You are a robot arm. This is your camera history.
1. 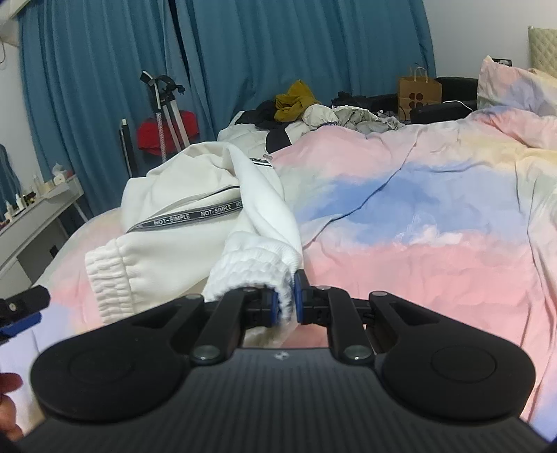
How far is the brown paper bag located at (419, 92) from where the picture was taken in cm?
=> 136.5cm
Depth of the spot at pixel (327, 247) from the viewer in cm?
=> 36.0cm
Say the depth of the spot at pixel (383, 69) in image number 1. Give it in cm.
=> 152.1cm
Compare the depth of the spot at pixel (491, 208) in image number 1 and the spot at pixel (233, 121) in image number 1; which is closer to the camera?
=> the spot at pixel (491, 208) in image number 1
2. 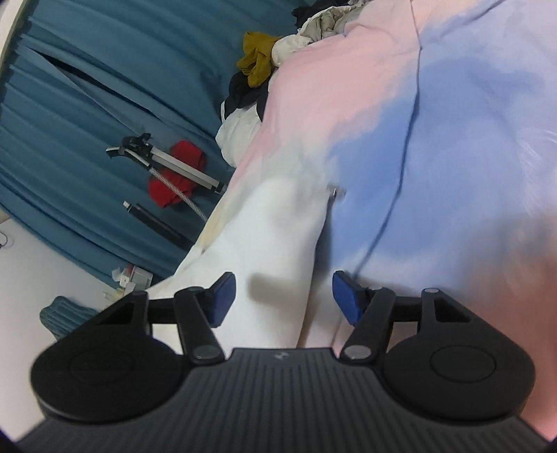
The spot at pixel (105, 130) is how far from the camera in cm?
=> 127.2cm
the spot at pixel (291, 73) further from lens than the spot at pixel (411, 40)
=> yes
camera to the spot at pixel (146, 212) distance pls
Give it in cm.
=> 115.6cm
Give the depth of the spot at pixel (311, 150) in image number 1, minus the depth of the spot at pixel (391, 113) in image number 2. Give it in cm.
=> 41.7cm
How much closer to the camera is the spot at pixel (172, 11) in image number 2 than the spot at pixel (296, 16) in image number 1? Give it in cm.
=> 32.4cm
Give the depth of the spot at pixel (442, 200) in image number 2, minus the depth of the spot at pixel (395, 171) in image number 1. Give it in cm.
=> -35.5cm
